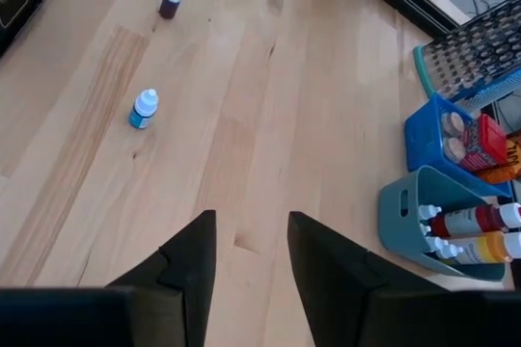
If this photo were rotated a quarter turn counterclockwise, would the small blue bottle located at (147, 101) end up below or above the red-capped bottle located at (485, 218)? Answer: below
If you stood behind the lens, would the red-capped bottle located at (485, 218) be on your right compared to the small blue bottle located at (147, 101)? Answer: yes
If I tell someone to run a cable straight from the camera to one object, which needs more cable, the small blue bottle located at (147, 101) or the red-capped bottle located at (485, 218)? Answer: the red-capped bottle
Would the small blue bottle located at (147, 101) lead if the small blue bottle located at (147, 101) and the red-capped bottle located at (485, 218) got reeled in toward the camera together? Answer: yes
